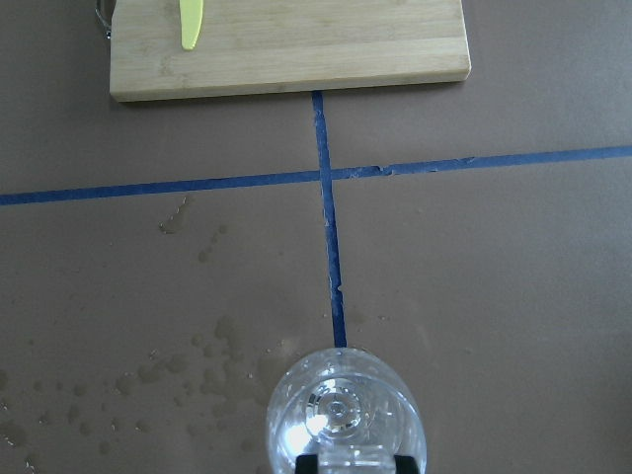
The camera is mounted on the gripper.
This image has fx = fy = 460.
(1) Depth estimate for the spot at [284, 345], please.
Solution: about 15.1 in
(2) How much is the distance from the spot at [145, 414] to the spot at [284, 345]?
Solution: about 4.9 in
(3) Camera distance of the spot at [77, 290]?
Solution: about 15.4 in
(4) What's the camera's distance to the spot at [198, 417]?
Solution: about 14.6 in
